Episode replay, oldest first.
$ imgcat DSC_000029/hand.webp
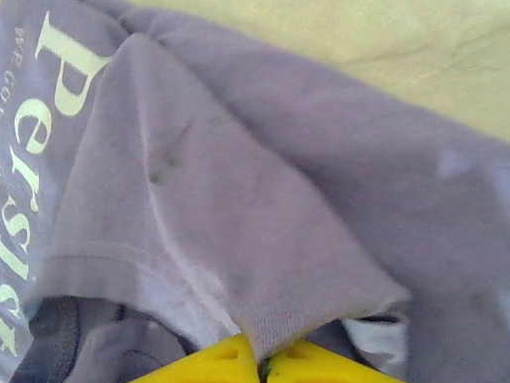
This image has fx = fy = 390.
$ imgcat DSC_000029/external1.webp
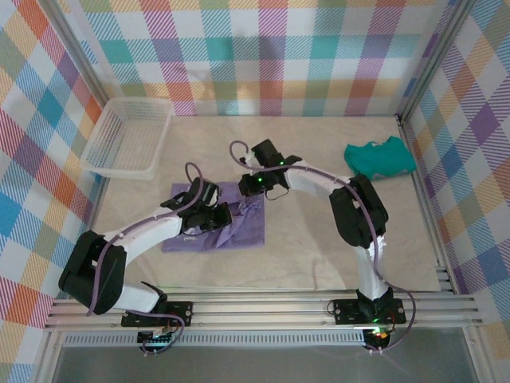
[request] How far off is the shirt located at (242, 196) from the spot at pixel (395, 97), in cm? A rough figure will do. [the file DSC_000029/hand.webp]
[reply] 7 cm
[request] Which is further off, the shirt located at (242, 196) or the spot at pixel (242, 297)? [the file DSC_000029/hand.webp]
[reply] The shirt located at (242, 196)
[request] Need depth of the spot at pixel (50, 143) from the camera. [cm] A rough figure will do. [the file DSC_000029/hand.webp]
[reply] 19 cm
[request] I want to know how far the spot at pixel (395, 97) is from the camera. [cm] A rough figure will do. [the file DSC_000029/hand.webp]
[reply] 15 cm
